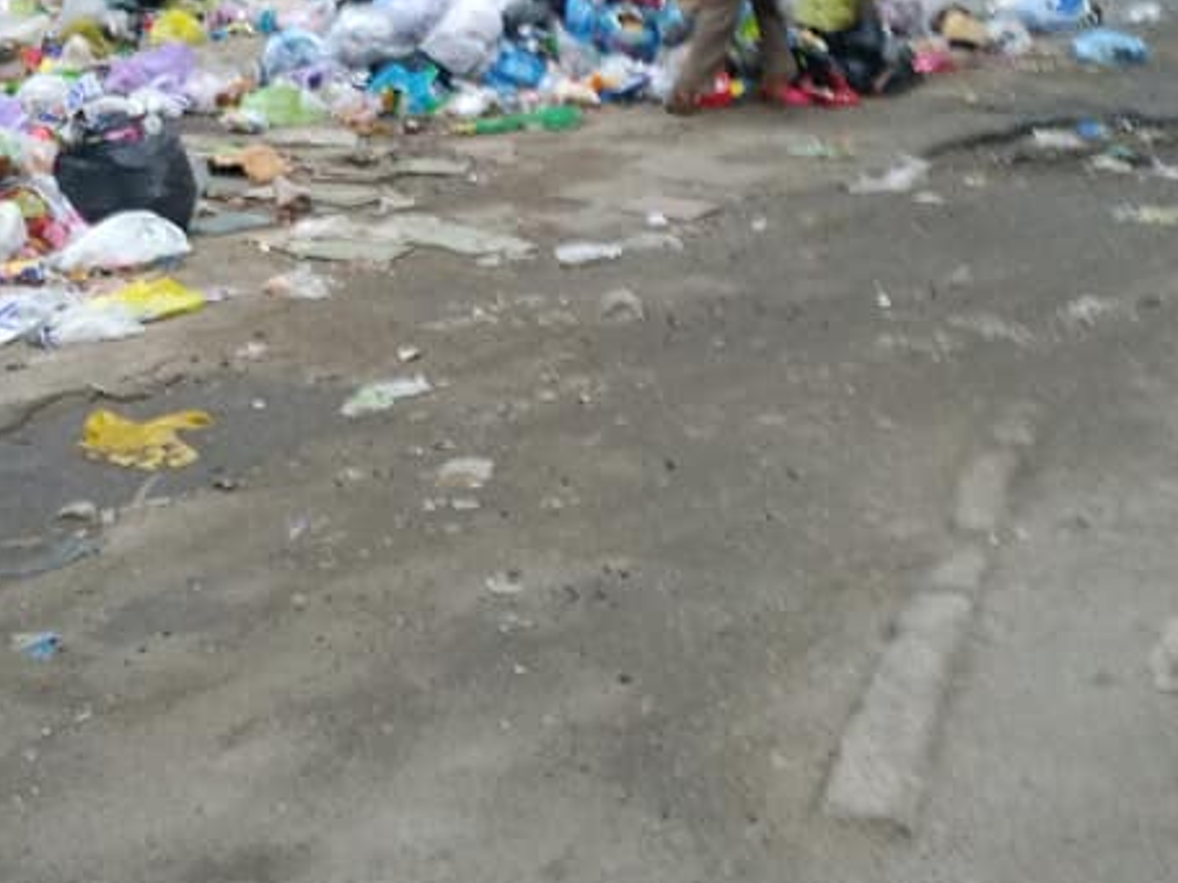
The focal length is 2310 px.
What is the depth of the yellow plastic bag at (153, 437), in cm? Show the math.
Edge pixels: (81, 426), (207, 430)
Physical size ≈ 32.2 cm
Size in pixels = √((207 - 81)² + (430 - 426)²) = 126 px
Distance from the camera = focal length · physical size / size in pixels = 2310 · 32.2 / 126 = 590.3 cm
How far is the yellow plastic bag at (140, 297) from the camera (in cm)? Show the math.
Edge pixels: (90, 297), (205, 300)
Physical size ≈ 36.1 cm
Size in pixels = √((205 - 90)² + (300 - 297)²) = 115 px
Distance from the camera = focal length · physical size / size in pixels = 2310 · 36.1 / 115 = 725.1 cm
